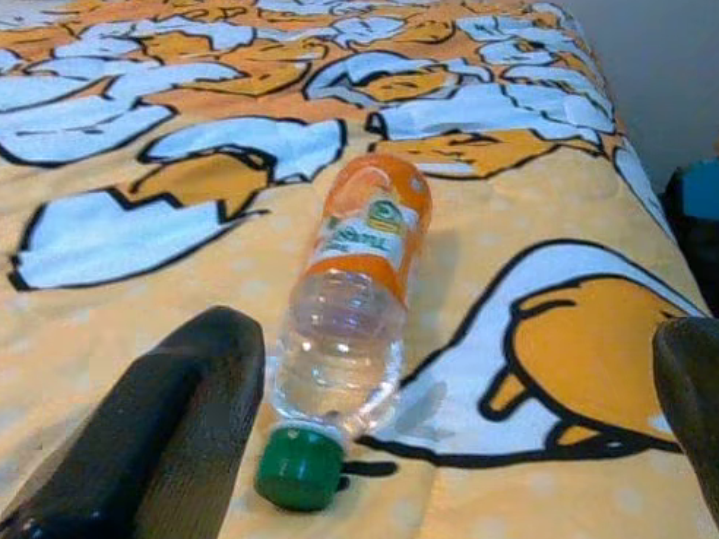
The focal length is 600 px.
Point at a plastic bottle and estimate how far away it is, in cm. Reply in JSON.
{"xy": [355, 307], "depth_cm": 24.7}
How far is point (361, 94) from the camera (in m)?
0.563
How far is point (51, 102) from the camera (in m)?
0.554
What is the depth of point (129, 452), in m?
0.060
